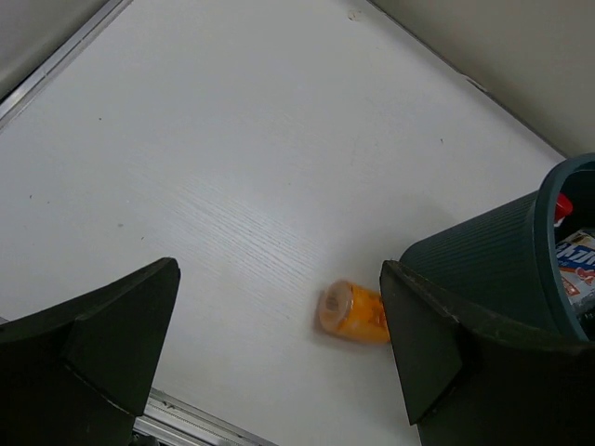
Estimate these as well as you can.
[request] how far ahead of the gripper tips is the orange bottle along its axis
Use inches.
[reply] 4.2 inches
[request] Determine the left-right offset of the bin at [495, 259] from the fingertips. Use inches.
[reply] Right by 7.9 inches
[request] Do I correct left or right to get aligned with the orange bottle?
[reply] Right
[request] How far is it from the fingertips to the red cap? Use inches.
[reply] 13.0 inches
[request] Depth reading at the bin at [495, 259]? Use inches.
[reply] 13.6 inches
